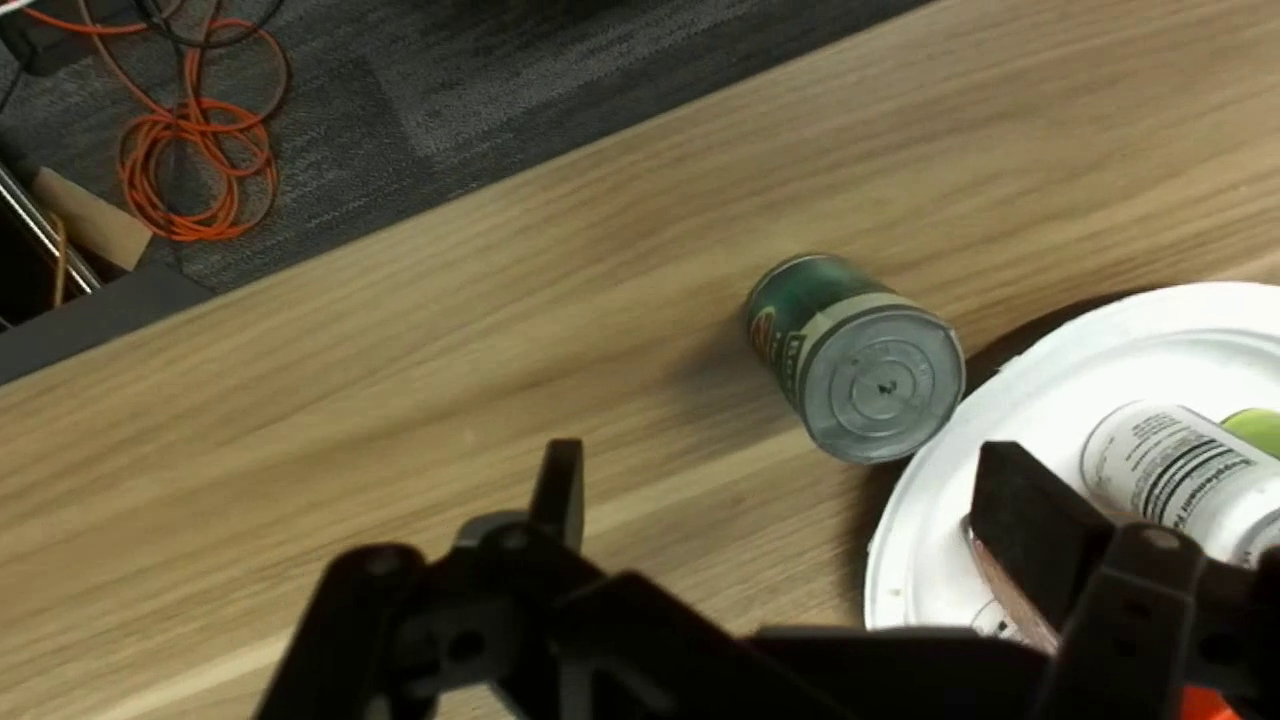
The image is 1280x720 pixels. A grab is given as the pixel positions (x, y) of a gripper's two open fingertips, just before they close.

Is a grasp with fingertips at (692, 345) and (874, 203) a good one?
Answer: No

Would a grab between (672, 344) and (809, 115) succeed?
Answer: No

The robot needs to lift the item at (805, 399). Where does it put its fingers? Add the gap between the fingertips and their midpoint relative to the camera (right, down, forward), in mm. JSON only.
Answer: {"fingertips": [[764, 432], [925, 266]], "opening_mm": 68, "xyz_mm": [60, -4, 221]}

